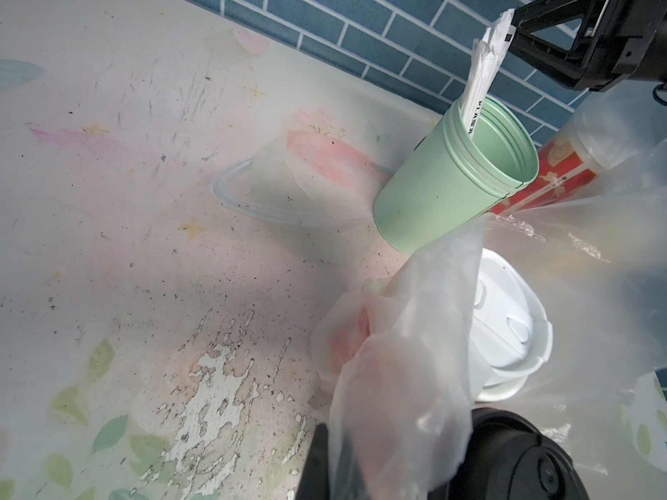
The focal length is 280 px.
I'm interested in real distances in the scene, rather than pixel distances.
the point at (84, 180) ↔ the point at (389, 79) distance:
49.5 cm
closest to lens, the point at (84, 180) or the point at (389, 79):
The point at (84, 180)
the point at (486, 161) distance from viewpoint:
25.7 cm
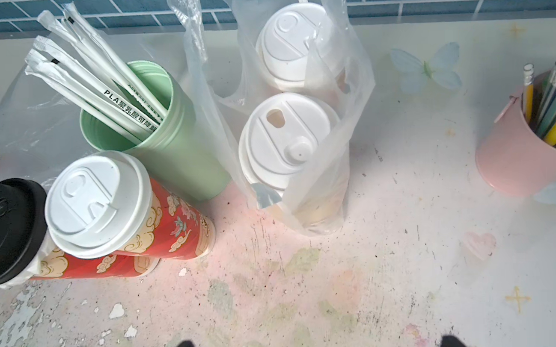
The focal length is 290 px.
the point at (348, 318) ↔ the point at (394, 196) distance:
16.0 cm
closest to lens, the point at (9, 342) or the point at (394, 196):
The point at (394, 196)
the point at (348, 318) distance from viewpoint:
34.1 cm
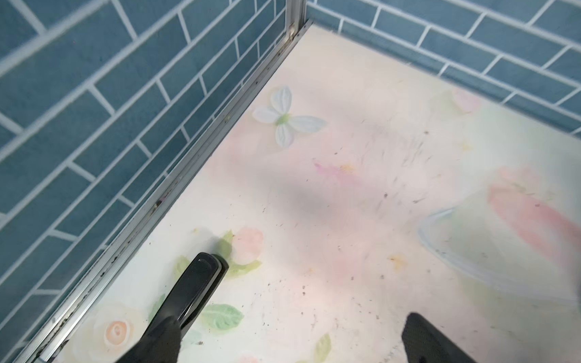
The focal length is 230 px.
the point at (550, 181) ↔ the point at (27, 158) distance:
64.3 cm
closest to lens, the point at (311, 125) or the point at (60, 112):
The point at (60, 112)
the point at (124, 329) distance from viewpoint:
24.2 cm
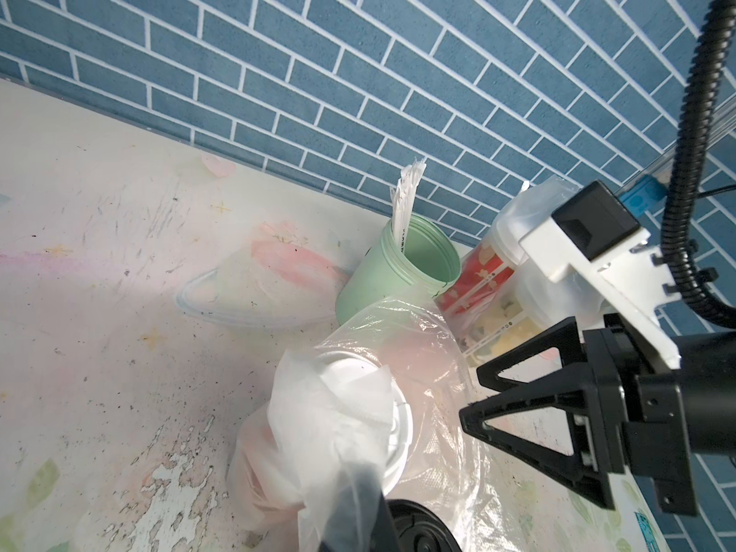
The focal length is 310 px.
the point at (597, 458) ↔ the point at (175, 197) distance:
50.8 cm
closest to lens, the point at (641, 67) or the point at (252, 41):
The point at (252, 41)
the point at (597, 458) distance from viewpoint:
13.5 cm
